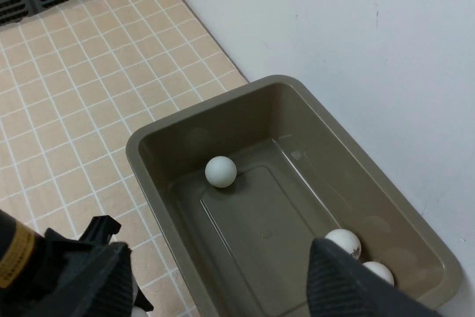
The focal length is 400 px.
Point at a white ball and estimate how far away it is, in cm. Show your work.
Location: (221, 166)
Endpoints: (205, 172), (236, 172)
Apparent size = 236 − 205 = 31 px
Real size ≈ 4.0 cm
Distance = focal length × real size / apparent size = 400 × 4.0 / 31 = 51.6 cm
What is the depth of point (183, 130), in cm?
48.1
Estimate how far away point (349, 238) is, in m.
0.436
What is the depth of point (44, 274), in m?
0.266
